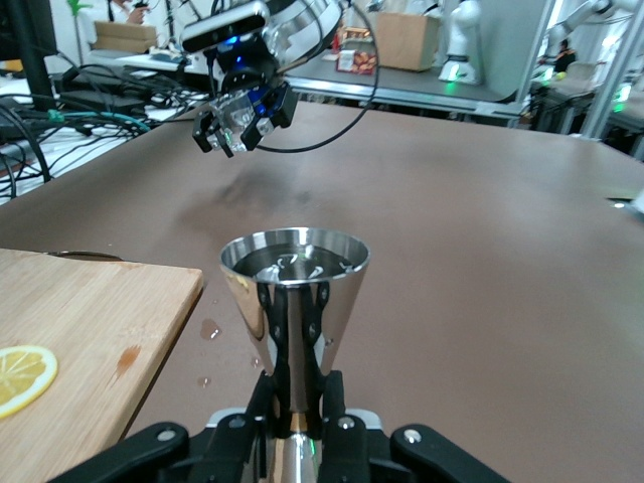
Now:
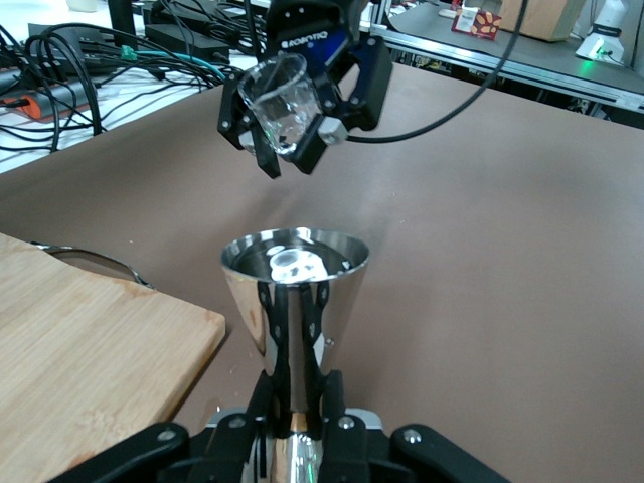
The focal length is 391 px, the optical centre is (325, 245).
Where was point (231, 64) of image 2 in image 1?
[150, 117]
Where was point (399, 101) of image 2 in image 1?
[302, 127]
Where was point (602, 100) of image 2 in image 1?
[465, 110]
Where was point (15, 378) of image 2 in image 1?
[62, 321]
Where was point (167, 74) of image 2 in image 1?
[94, 130]
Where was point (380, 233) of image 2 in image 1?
[304, 214]
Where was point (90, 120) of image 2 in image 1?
[39, 170]
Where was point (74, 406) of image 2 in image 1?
[112, 327]
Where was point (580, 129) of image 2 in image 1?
[447, 130]
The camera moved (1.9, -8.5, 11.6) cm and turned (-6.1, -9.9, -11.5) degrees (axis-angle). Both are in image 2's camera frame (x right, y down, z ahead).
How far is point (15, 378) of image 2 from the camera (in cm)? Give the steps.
Match in image 1: (62, 321)
Lens distortion: small
Without the rotation = (62, 321) rotated by (6.1, 9.9, 11.5) degrees = (147, 232)
Shift in y = 232 − 378 = -146 px
Pixels from centre = 232 − 245 = -13 px
Depth = (focal length × move down − pixels from centre × move ahead) ÷ shift = (391 × (-8.5) − (-13) × 11.6) ÷ (-146) = (-3323.5 − (-150.8)) ÷ (-146) = -3172.7 ÷ (-146) = 21.7 cm
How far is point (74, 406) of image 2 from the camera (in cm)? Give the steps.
Match in image 1: (112, 327)
Lens distortion: small
Without the rotation = (112, 327) rotated by (6.1, 9.9, 11.5) degrees = (187, 246)
Shift in y = 246 − 406 = -160 px
Pixels from centre = 246 − 245 = 1 px
Depth = (focal length × move down − pixels from centre × move ahead) ÷ shift = (391 × (-8.5) − 1 × 11.6) ÷ (-160) = (-3323.5 − 11.6) ÷ (-160) = -3335.1 ÷ (-160) = 20.8 cm
